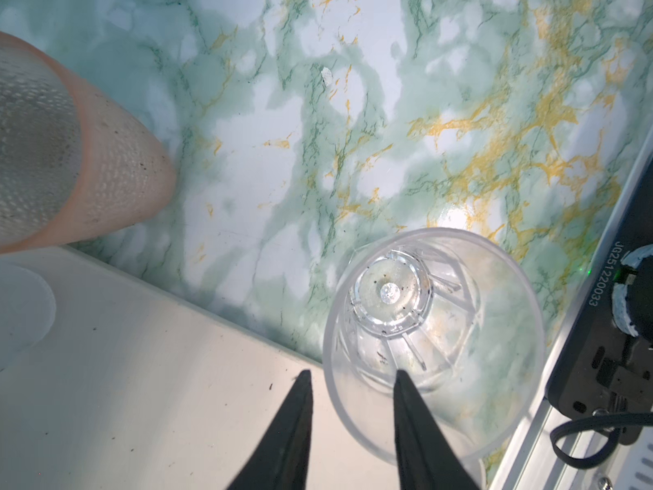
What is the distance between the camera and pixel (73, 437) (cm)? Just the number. 19.3
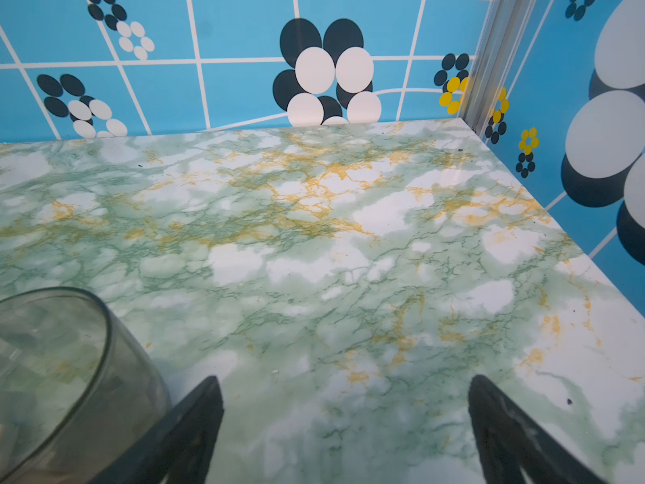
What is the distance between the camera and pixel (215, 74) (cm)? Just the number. 37.5
